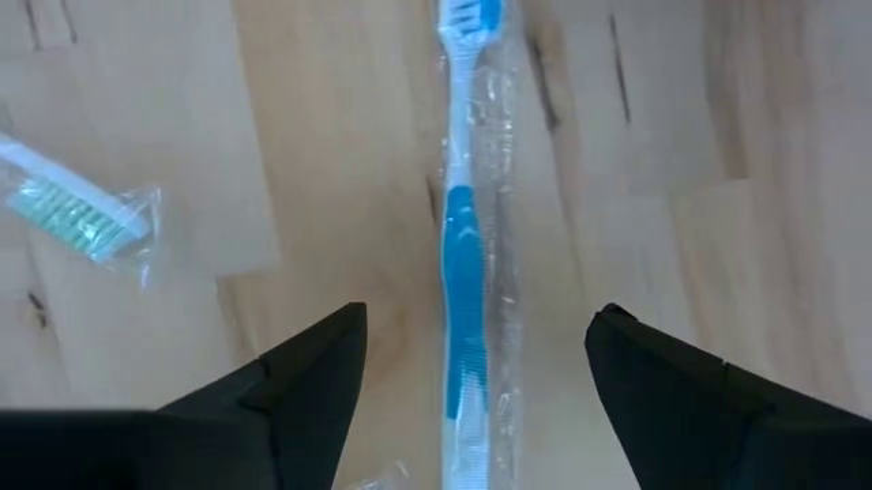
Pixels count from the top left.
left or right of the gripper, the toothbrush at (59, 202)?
left
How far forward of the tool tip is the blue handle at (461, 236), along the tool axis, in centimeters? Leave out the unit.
1.4
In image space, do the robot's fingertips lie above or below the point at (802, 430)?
above
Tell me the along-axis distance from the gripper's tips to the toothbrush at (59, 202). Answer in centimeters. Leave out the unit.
1.9
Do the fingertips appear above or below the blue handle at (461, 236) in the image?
below
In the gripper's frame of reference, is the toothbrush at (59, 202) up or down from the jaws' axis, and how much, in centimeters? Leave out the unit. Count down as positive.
-2.6
